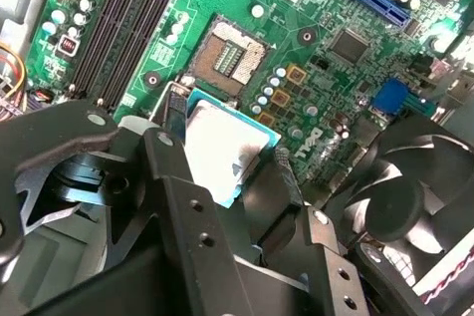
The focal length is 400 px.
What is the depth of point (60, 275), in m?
0.30
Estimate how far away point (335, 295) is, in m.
0.09
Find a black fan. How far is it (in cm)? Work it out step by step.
Location: (423, 187)
Edge pixels: (383, 242), (461, 140)
Apparent span = sqrt((461 - 383)^2 + (242 - 140)^2) = 128 px
Real span ≈ 6.2 cm
Distance = focal length * real span / apparent span = 400 * 6.2 / 128 = 19.4 cm
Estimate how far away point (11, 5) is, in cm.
25.7
